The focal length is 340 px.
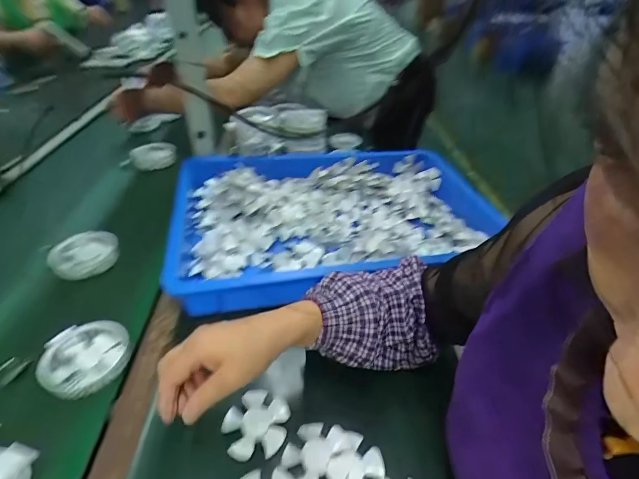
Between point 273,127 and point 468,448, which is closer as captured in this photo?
point 468,448

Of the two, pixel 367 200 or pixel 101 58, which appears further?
pixel 101 58

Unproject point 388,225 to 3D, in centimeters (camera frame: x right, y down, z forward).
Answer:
(13.8, -2.8, 68.6)

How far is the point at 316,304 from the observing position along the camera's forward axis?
0.361 m

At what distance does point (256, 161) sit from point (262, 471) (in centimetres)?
56.9

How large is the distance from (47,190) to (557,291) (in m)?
0.981

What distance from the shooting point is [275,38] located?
89.4cm

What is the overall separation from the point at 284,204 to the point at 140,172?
0.434m

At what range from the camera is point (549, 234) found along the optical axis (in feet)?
0.777

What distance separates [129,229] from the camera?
0.887 metres

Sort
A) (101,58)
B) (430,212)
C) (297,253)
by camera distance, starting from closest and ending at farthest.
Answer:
1. (297,253)
2. (430,212)
3. (101,58)

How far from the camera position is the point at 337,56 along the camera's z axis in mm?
936

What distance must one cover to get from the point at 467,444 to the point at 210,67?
1.312 metres

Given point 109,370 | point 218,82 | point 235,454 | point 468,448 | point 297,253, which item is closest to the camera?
point 468,448

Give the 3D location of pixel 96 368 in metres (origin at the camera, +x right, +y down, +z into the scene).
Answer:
(-0.273, 0.158, 0.420)

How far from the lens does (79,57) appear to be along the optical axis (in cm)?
147.0

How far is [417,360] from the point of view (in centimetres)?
42.4

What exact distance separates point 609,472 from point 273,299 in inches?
15.76

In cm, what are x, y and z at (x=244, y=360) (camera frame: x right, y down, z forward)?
(-6.9, 11.1, 31.5)

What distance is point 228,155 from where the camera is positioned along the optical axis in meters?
0.743

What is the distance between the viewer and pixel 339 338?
0.372m

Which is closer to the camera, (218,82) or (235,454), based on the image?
(235,454)

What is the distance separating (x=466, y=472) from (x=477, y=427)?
1.92 inches
